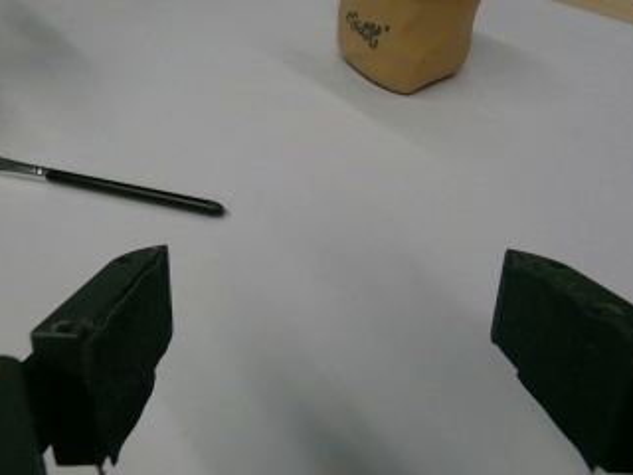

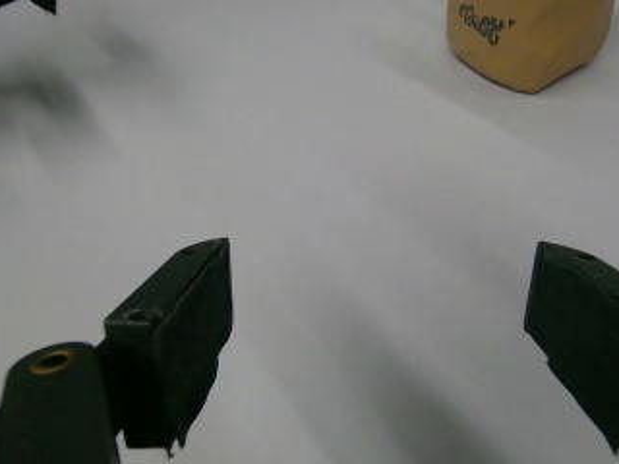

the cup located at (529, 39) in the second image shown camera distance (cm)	20
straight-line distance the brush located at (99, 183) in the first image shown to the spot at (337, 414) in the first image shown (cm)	17
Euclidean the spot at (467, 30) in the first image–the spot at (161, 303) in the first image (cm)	24
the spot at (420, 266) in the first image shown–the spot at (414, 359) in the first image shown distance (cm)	4
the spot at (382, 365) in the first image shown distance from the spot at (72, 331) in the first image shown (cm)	12
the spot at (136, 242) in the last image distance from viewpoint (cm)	23
